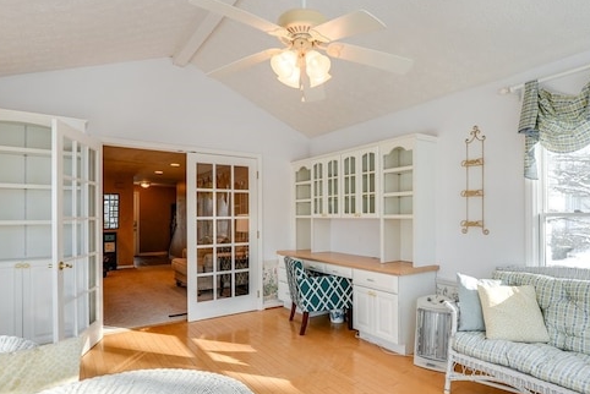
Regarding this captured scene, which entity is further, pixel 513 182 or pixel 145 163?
pixel 145 163

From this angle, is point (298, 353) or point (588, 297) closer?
point (588, 297)

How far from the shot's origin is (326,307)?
378 cm

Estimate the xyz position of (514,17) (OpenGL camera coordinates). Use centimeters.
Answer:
(153, 124, -246)

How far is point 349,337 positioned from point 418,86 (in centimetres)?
268

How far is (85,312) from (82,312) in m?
0.04

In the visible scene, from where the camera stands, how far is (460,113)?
3418 millimetres

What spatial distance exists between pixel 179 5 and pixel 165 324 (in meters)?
3.41

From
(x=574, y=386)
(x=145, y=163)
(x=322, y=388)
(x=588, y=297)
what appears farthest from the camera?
(x=145, y=163)

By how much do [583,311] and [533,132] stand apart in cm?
137

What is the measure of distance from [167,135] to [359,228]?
262cm

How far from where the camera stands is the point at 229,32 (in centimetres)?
370

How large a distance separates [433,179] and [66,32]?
3.50m

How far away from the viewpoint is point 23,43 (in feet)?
10.3

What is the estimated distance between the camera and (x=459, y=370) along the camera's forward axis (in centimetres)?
282

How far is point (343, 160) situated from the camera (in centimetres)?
433

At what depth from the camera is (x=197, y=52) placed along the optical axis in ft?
14.0

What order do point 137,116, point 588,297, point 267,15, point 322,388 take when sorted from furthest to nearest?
point 137,116 > point 267,15 > point 322,388 > point 588,297

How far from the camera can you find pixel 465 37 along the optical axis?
2.78 m

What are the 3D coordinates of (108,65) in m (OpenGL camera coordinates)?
(-2.02, 1.42, -4.17)

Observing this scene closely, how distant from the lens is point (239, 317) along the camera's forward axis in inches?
180

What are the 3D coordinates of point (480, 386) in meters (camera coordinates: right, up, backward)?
(1.42, -1.45, -2.58)

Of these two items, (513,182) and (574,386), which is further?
(513,182)
